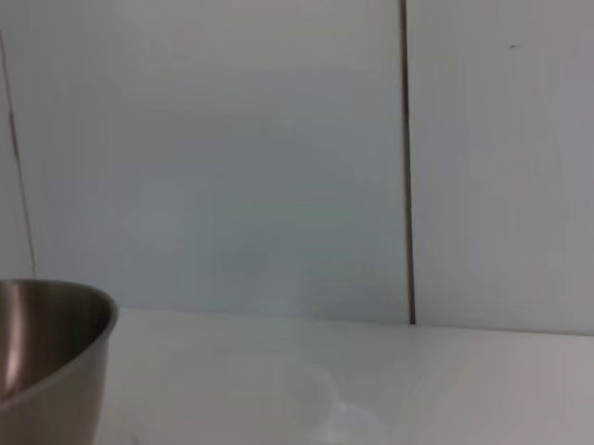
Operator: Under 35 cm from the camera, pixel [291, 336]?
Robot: No
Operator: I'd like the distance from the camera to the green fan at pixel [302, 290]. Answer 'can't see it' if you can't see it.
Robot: can't see it
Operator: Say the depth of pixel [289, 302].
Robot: 51.8 cm
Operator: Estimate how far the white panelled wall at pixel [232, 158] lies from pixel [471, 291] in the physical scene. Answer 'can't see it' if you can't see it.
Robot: 23.6 cm
